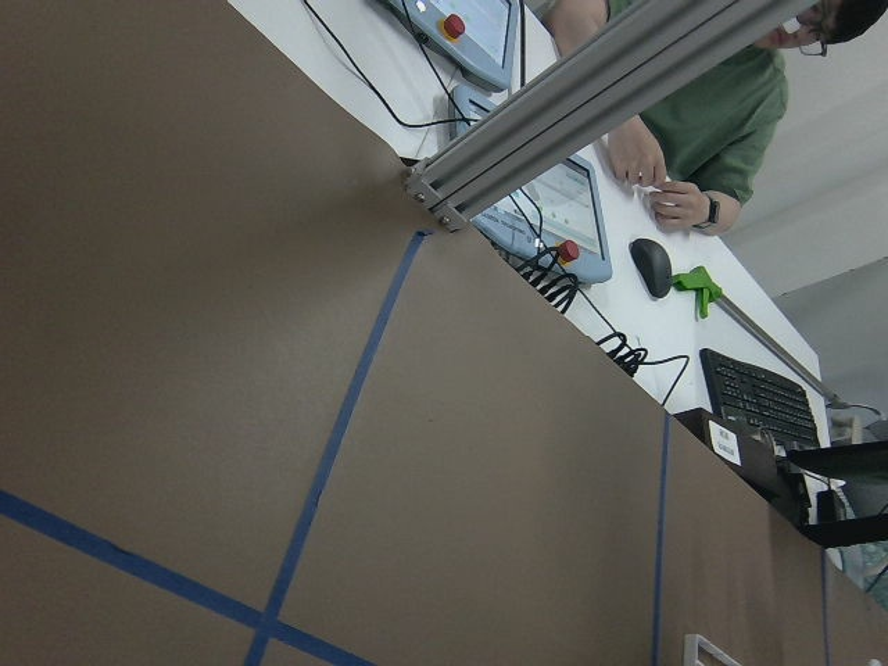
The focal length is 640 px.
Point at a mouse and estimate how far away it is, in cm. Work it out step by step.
Position in the image: (648, 255)
Endpoints: (641, 238), (667, 291)
Apparent size = sqrt((667 - 641)^2 + (291 - 238)^2) = 59 px
Actual size: about 10.1 cm
Distance from the camera = focal length * actual size / apparent size = 640 * 10.1 / 59 = 109.6 cm
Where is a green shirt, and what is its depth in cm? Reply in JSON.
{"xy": [713, 125], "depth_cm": 132.8}
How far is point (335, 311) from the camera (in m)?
0.491
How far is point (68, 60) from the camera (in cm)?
41.0
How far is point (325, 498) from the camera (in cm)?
43.4
